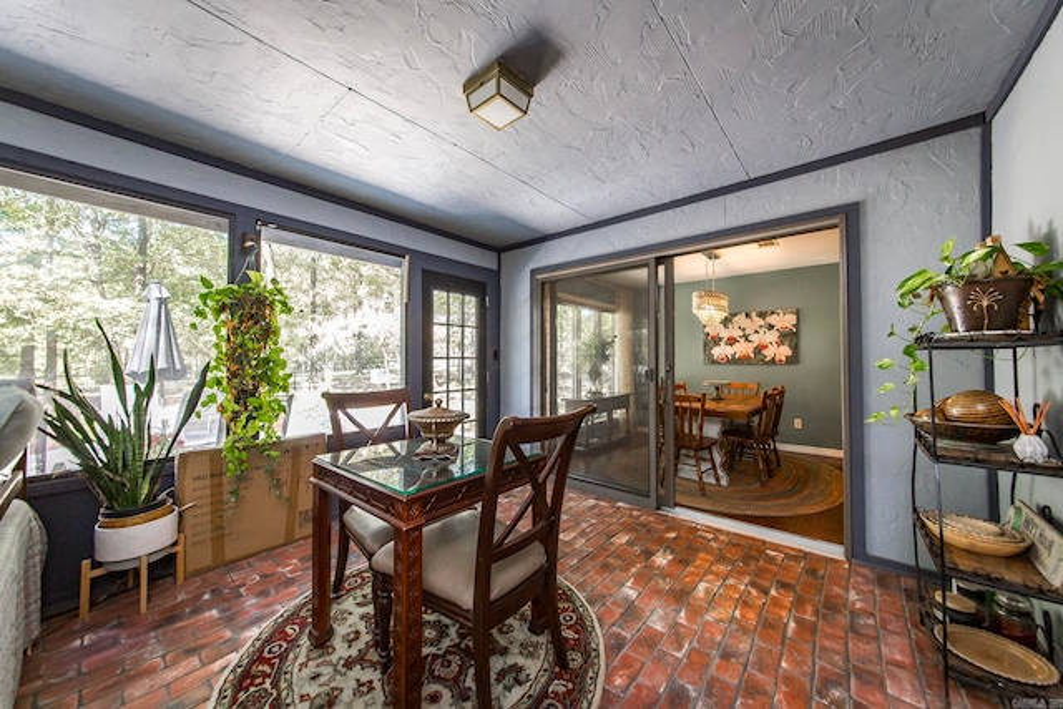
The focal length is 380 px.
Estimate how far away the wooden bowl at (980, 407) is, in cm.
137.5
